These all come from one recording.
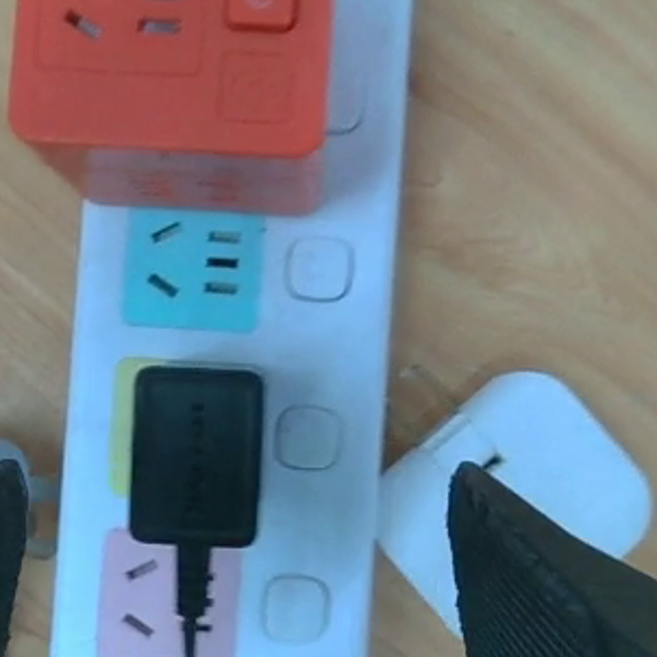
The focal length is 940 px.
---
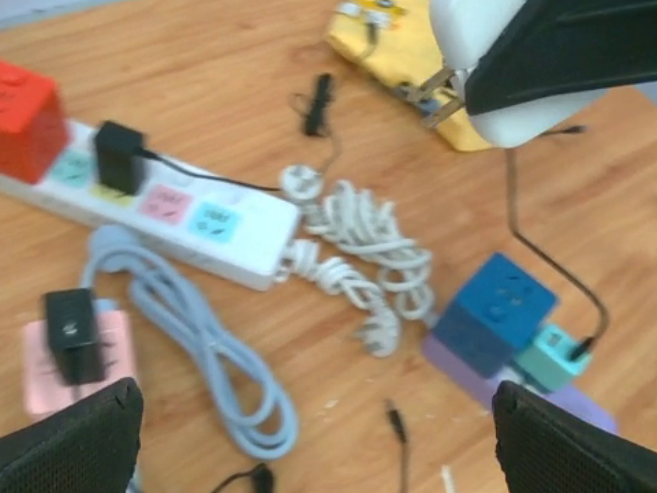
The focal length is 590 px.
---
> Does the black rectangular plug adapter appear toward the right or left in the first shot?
Left
